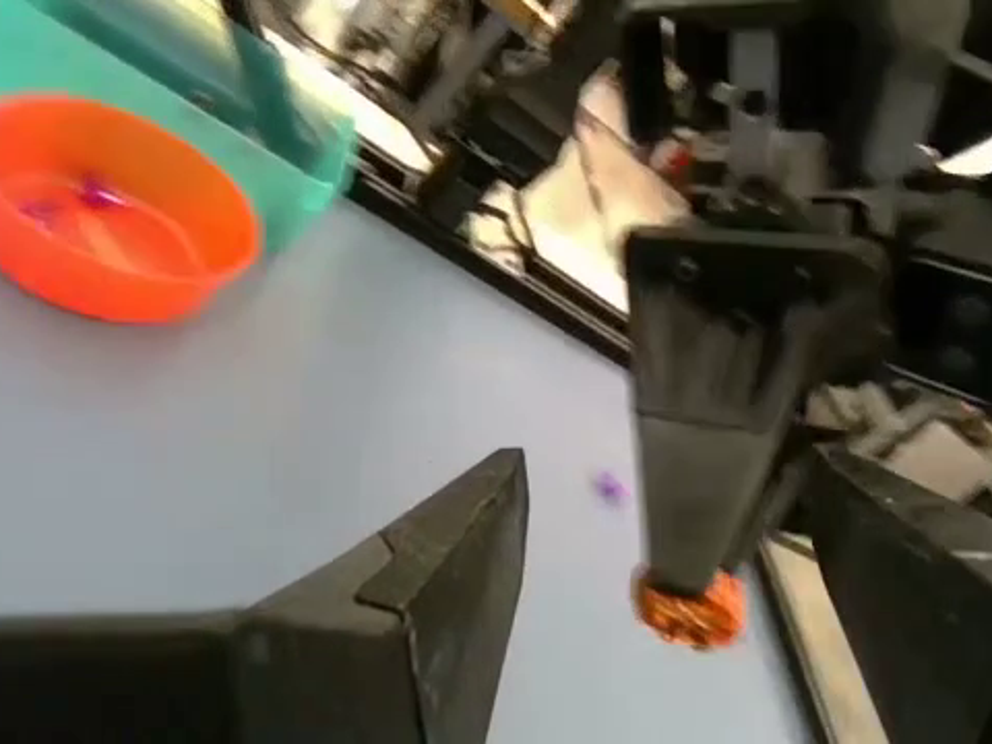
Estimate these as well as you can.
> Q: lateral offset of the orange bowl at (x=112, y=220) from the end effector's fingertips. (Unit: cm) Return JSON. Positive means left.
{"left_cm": 26.2}
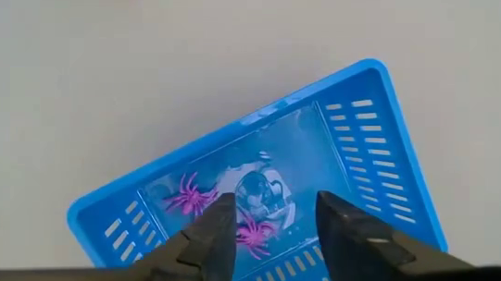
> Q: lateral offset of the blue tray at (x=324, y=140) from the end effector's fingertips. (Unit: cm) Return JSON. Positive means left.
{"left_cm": -4.0}
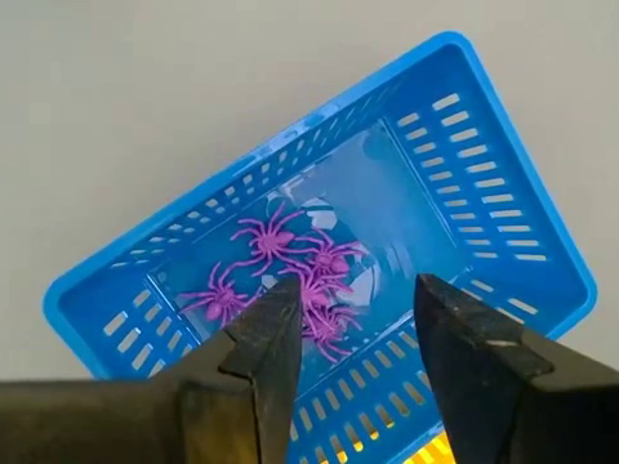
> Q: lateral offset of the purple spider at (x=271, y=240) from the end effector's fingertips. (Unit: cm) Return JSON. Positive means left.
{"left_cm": 2.9}
